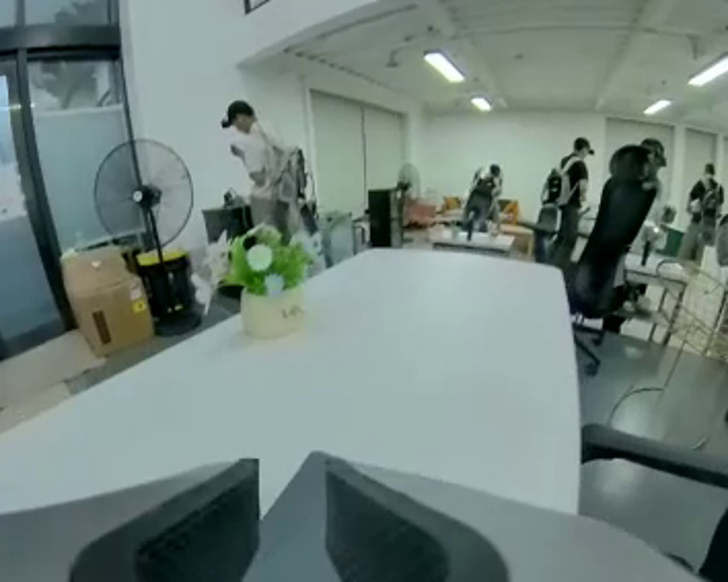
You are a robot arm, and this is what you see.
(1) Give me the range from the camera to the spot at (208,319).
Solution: 234cm
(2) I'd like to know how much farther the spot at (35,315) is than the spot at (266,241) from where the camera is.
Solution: 125cm
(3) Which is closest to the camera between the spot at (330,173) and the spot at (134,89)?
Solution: The spot at (134,89)
